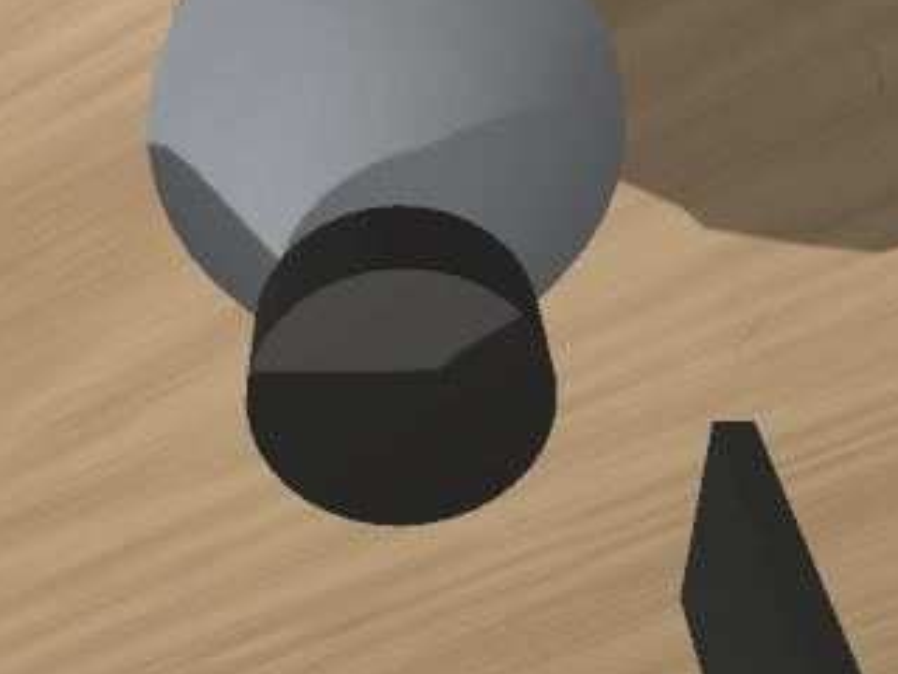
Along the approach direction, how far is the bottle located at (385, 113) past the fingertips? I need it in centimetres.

3.4

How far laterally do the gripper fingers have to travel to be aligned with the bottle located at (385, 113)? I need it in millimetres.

right: 14

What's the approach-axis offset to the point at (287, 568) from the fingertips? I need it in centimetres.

19.7

